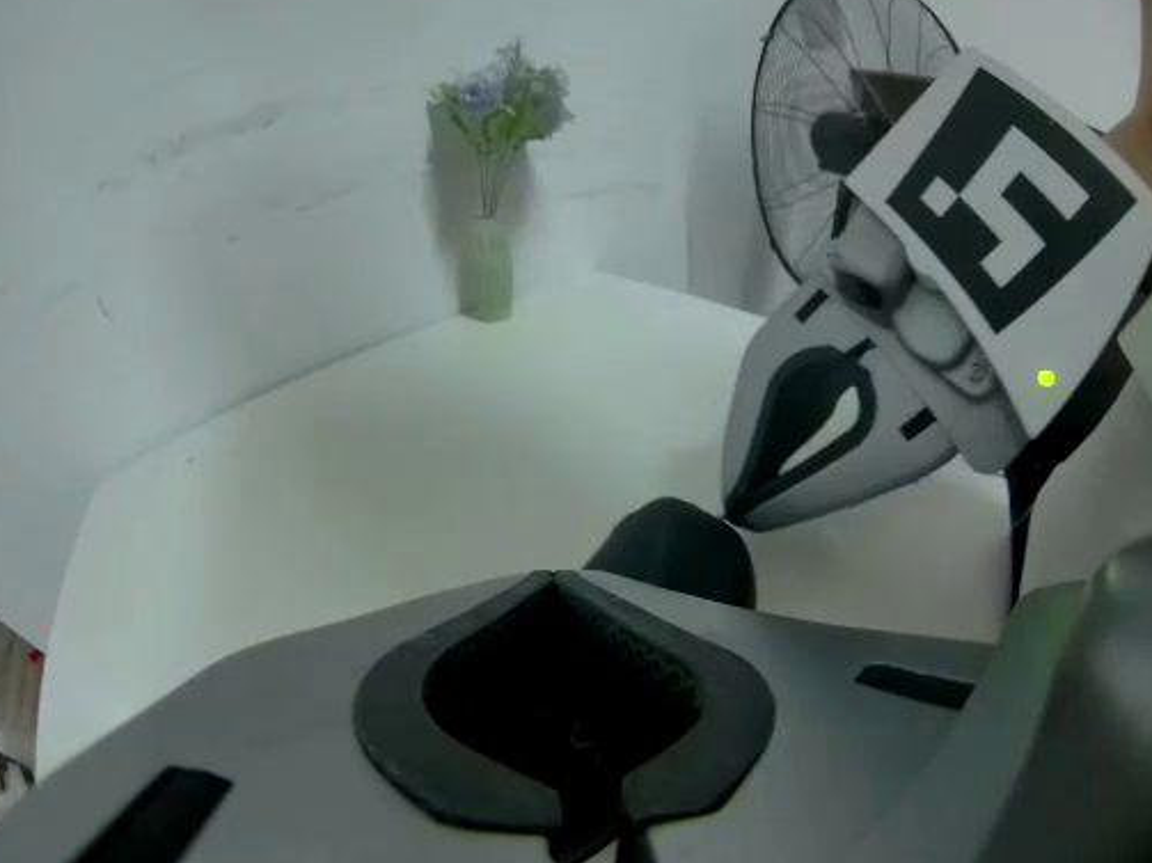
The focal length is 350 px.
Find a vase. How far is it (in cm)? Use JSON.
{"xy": [484, 264], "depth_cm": 38.0}
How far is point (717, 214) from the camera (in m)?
0.745
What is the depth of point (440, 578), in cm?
17.0
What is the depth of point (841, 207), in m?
0.639
